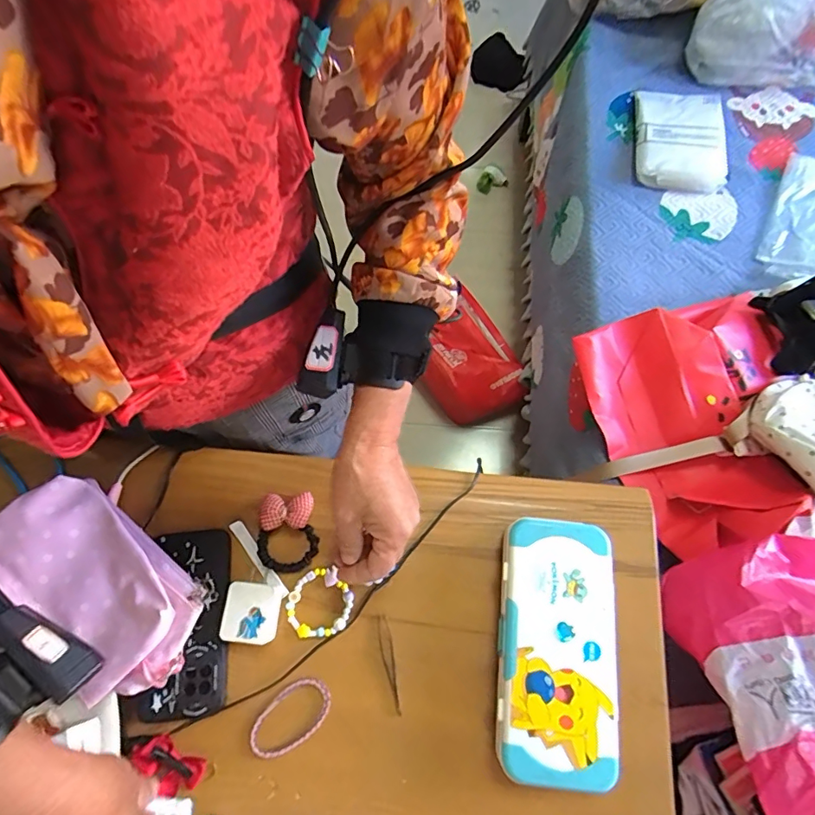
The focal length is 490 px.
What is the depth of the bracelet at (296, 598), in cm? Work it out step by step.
Endpoints: (319, 567), (319, 639)
Actual span ≈ 6.9 cm
Span in pixels = 639 − 567 = 72 px
Distance = focal length × actual span ÷ span in pixels = 490 × 6.9 ÷ 72 = 47.0 cm
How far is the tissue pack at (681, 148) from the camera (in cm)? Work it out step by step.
Endpoints: (681, 94), (681, 192)
Actual span ≈ 19.3 cm
Span in pixels = 192 − 94 = 98 px
Distance = focal length × actual span ÷ span in pixels = 490 × 19.3 ÷ 98 = 96.5 cm
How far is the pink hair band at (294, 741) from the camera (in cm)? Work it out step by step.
Endpoints: (254, 755), (325, 684)
Actual span ≈ 9.1 cm
Span in pixels = √((325 − 254)² + (755 − 684)²) = 100 px
Distance = focal length × actual span ÷ span in pixels = 490 × 9.1 ÷ 100 = 44.6 cm
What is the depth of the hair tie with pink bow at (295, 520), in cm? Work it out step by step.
Endpoints: (278, 494), (278, 574)
Actual span ≈ 7.9 cm
Span in pixels = 574 − 494 = 80 px
Distance = focal length × actual span ÷ span in pixels = 490 × 7.9 ÷ 80 = 48.4 cm
